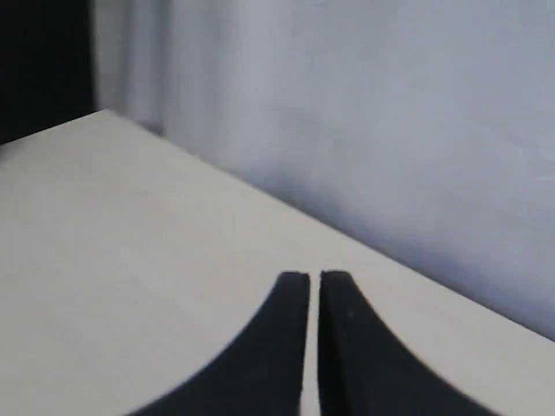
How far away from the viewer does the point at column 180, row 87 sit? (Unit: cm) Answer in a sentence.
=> The camera sees the point at column 180, row 87 at a depth of 85.4 cm.
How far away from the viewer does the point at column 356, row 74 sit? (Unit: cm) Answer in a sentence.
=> The camera sees the point at column 356, row 74 at a depth of 65.6 cm.
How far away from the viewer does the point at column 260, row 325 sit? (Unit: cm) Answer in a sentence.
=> The camera sees the point at column 260, row 325 at a depth of 9.0 cm.
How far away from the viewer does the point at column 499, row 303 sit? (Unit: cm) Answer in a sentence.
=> The camera sees the point at column 499, row 303 at a depth of 66.2 cm.
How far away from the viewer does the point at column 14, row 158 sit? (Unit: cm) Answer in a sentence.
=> The camera sees the point at column 14, row 158 at a depth of 79.7 cm.
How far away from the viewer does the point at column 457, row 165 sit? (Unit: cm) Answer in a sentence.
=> The camera sees the point at column 457, row 165 at a depth of 62.2 cm.
